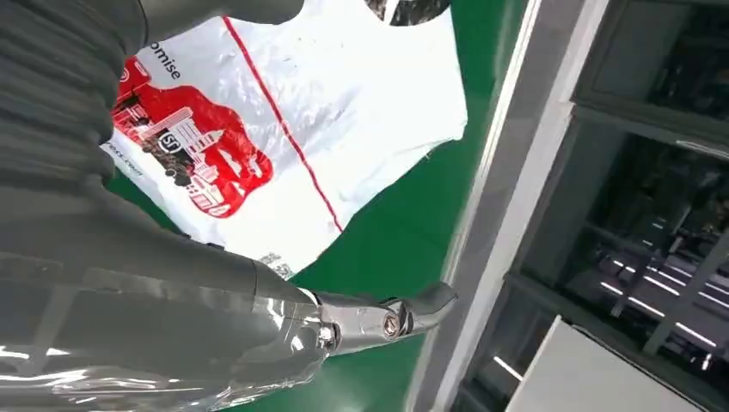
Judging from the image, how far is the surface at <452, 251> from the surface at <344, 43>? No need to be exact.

approx 0.5 meters

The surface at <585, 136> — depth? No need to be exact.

About 2.5 meters.

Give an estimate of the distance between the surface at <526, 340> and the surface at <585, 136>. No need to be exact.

Roughly 1.6 meters.

